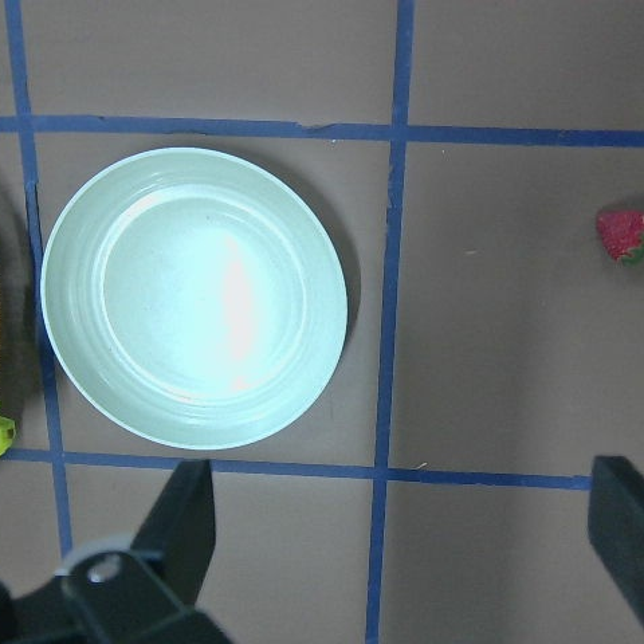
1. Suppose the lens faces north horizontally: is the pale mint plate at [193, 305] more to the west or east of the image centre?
west
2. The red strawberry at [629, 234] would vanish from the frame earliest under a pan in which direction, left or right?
left
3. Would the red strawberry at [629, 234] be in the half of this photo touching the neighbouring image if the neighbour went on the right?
yes
